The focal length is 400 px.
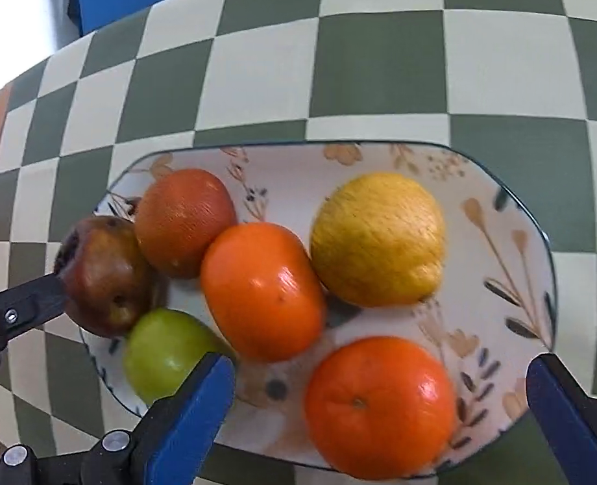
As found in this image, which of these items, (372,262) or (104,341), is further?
(104,341)

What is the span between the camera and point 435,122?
19.2 centimetres

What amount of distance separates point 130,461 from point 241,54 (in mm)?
236

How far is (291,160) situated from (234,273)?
70 mm

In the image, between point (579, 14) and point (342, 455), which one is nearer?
point (342, 455)

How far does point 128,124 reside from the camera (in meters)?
0.269

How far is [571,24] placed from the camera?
0.553ft

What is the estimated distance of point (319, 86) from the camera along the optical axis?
21.7cm

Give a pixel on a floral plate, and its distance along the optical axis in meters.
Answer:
(511, 222), 0.151 meters

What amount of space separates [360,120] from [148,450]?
183 millimetres

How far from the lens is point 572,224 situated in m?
0.162

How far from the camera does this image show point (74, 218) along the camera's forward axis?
279mm

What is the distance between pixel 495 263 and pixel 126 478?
161 millimetres

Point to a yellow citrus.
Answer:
(377, 237)

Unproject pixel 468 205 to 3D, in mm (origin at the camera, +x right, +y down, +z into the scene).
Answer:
(74, -17, 165)

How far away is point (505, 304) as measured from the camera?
0.517ft

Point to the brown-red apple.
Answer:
(105, 274)

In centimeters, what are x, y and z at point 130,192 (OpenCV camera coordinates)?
(-10.4, -3.0, 23.0)

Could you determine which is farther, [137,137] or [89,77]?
[89,77]

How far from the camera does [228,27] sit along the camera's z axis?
0.248 m
